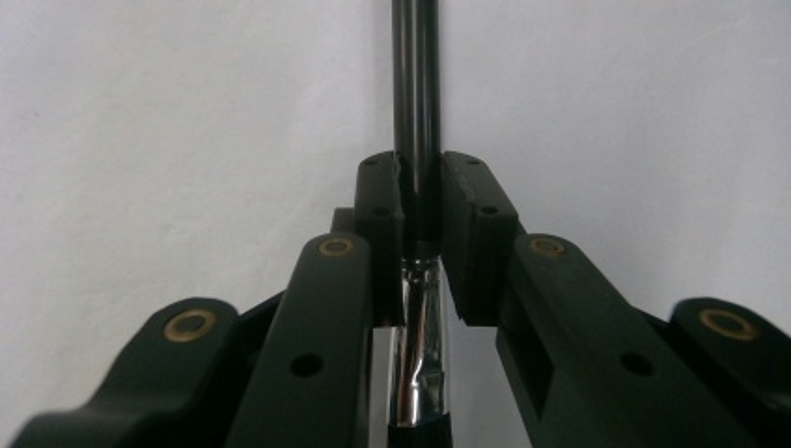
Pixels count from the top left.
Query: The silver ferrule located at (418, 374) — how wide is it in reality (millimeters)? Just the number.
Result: 12
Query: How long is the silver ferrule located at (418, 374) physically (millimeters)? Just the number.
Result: 39
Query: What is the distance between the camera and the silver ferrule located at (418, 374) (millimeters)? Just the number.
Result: 98
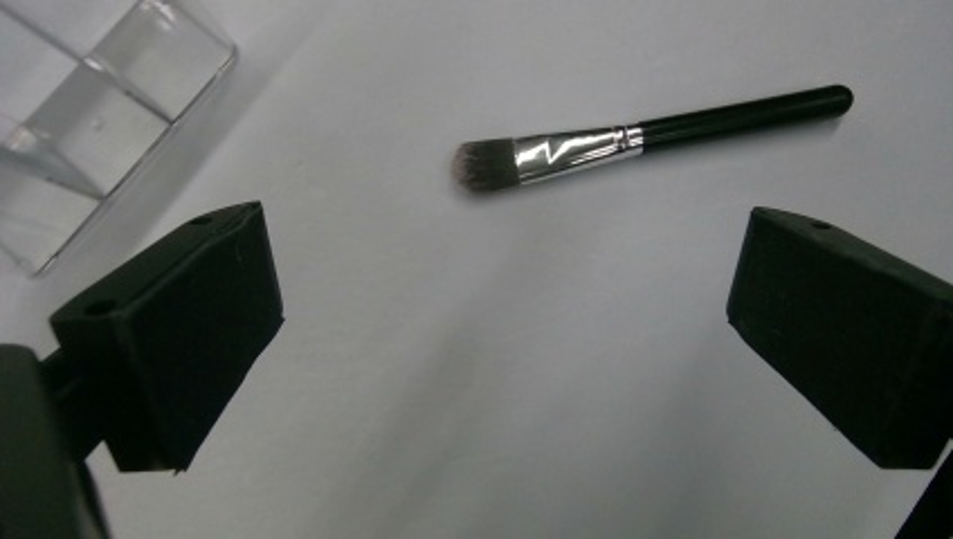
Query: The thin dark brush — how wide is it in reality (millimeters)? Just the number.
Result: 23
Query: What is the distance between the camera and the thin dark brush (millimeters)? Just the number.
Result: 185
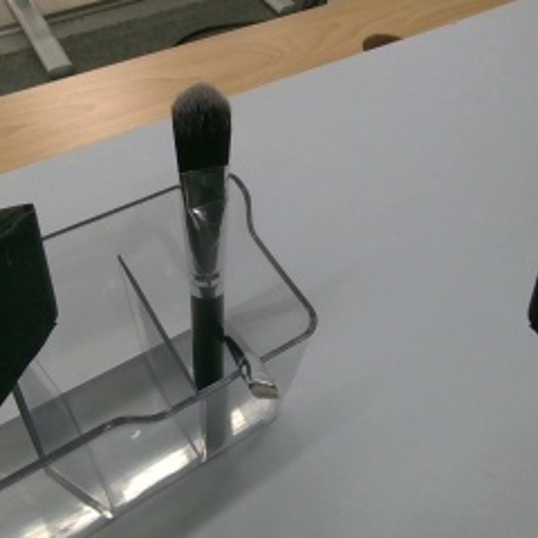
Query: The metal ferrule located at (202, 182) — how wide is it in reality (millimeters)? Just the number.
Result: 12
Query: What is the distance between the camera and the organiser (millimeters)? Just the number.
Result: 116
